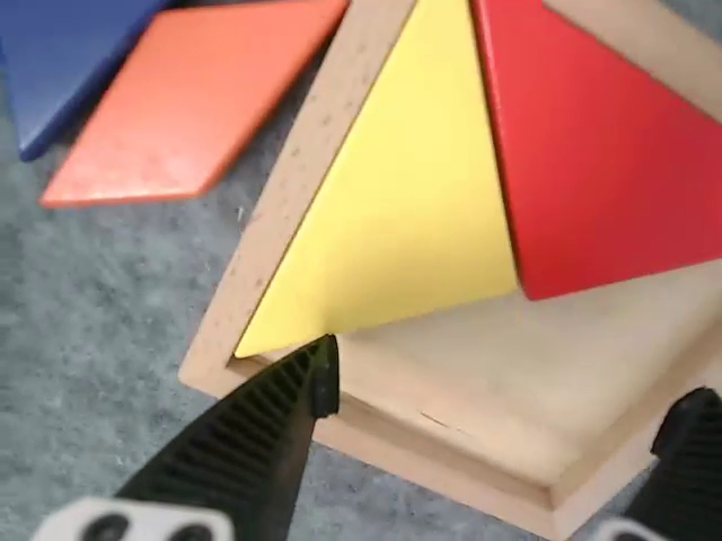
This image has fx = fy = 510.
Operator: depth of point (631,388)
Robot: Depth: 14.1 centimeters.
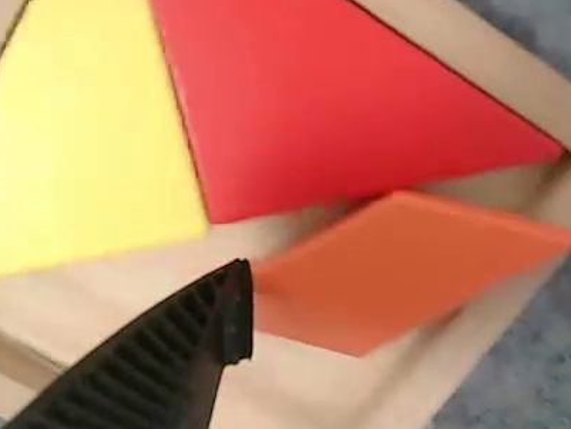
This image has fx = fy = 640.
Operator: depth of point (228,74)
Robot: Depth: 11.9 centimeters.
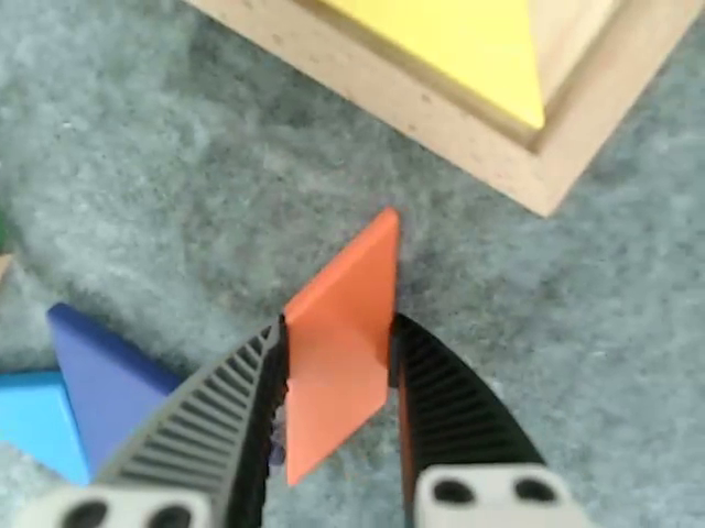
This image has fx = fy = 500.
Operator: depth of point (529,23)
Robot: Depth: 9.2 centimeters.
